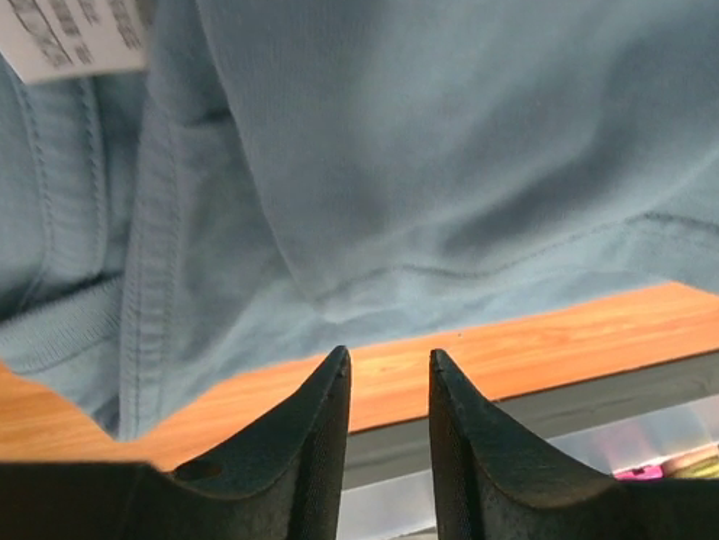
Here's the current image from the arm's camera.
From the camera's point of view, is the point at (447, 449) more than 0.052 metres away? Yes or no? Yes.
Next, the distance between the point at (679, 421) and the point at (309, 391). Approx. 0.546 metres.
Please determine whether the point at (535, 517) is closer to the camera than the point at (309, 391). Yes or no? Yes.
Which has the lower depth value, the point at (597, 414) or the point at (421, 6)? The point at (421, 6).
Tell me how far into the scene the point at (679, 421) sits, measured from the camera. Approx. 0.532 metres.
